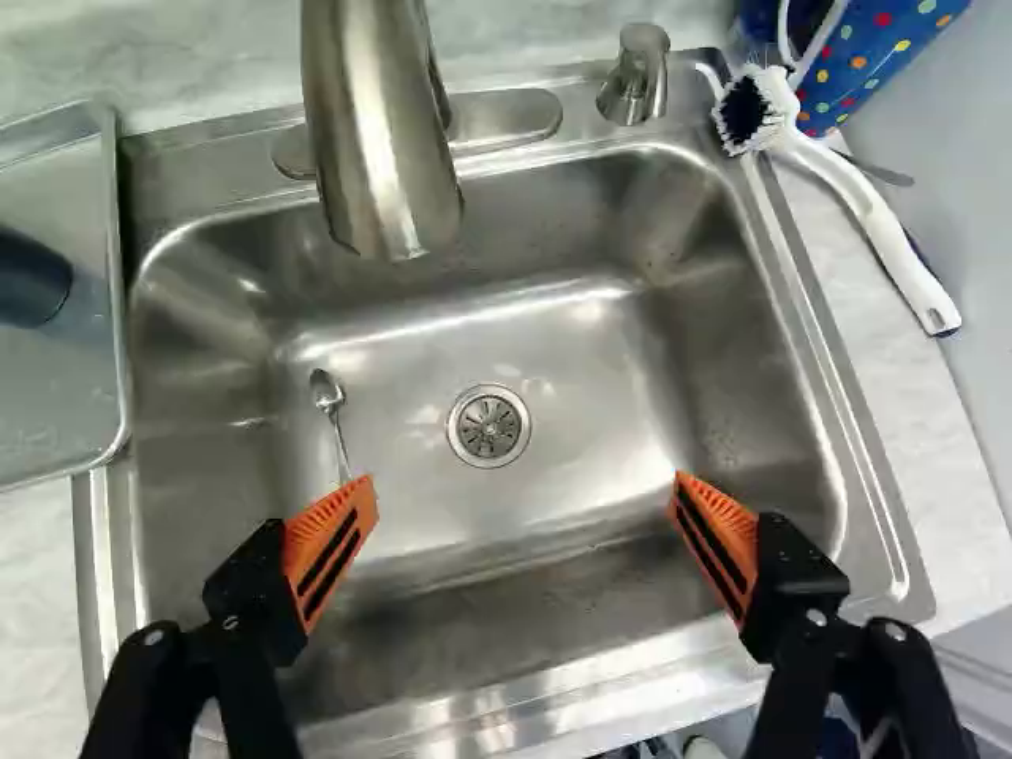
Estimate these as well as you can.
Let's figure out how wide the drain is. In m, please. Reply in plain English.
0.113 m, roughly.

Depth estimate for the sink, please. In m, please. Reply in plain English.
Around 0.518 m.

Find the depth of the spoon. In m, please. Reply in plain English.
The camera is 0.494 m from the spoon.

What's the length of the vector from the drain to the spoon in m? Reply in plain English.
Estimated: 0.214 m.

